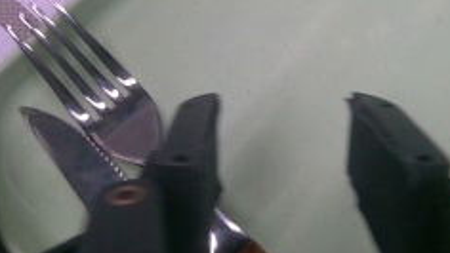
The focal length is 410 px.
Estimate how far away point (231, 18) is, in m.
0.15
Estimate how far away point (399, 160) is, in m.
0.07
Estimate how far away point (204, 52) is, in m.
0.15
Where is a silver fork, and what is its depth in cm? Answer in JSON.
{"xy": [119, 118], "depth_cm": 14.1}
